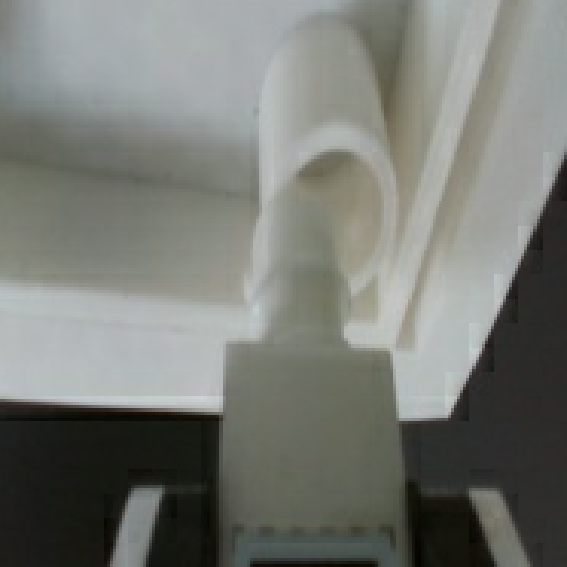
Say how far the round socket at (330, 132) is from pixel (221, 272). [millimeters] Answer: 42
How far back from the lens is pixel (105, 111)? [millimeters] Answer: 128
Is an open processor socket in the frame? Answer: no
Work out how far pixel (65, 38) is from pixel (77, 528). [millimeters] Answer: 144
